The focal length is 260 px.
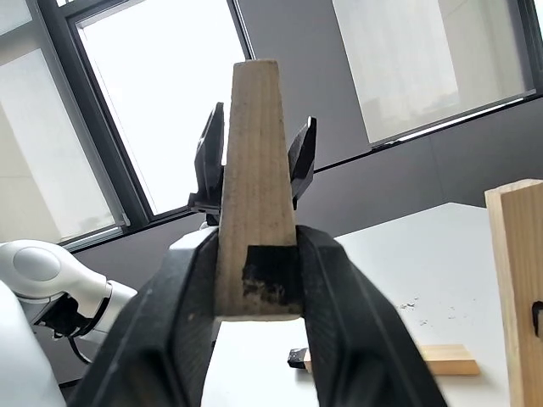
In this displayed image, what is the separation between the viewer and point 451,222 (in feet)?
2.342

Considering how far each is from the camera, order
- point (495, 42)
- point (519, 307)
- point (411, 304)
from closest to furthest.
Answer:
point (519, 307) → point (411, 304) → point (495, 42)

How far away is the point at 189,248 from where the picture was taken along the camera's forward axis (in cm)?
7.8

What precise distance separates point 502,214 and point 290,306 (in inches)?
8.31

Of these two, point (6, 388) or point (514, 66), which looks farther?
point (514, 66)

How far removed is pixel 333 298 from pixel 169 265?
0.045 metres

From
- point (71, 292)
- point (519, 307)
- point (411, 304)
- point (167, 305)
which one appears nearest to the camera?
point (167, 305)

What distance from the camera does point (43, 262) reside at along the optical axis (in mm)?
299

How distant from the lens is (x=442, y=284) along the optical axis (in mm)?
479

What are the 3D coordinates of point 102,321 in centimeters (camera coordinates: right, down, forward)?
(-21.8, 13.9, 34.7)

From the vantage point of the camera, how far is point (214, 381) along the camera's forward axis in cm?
43.9

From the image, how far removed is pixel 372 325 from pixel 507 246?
21.8 centimetres

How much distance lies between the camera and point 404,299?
18.74 inches

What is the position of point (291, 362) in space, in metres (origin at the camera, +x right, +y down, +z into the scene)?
(0.041, 0.223, 0.399)

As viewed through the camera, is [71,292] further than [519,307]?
Yes

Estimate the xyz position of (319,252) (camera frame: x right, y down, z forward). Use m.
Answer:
(0.016, 0.010, 0.074)

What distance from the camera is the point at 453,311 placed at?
40.9cm

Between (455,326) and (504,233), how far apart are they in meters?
0.252

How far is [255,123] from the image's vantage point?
129 mm

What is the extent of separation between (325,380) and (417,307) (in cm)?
46.6

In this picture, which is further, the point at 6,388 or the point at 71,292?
the point at 71,292

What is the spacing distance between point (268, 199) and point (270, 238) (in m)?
0.018

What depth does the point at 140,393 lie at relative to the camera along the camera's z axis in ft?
0.176
